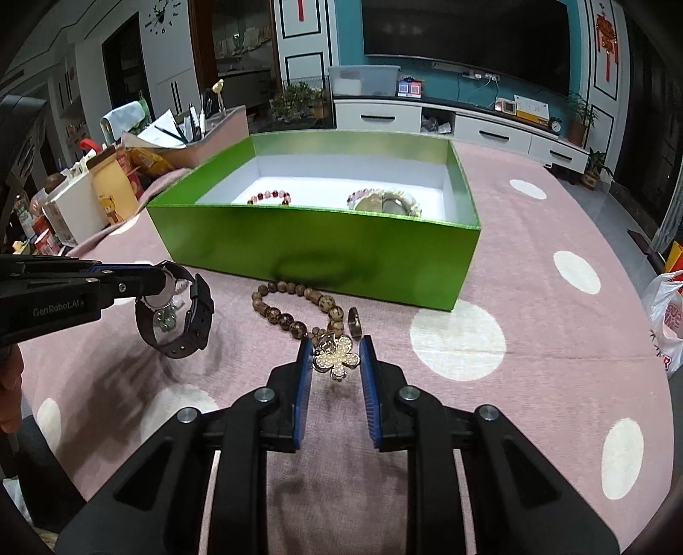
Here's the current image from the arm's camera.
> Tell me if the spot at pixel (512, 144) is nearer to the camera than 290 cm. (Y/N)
Y.
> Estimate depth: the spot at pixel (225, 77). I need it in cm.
219.8 cm.
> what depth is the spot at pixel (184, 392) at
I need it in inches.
5.7 in.
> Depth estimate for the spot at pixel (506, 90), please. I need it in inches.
51.6 in.
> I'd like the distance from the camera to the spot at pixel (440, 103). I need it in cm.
138.5 cm.
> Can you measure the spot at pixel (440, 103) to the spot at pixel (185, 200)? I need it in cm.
178.6 cm.
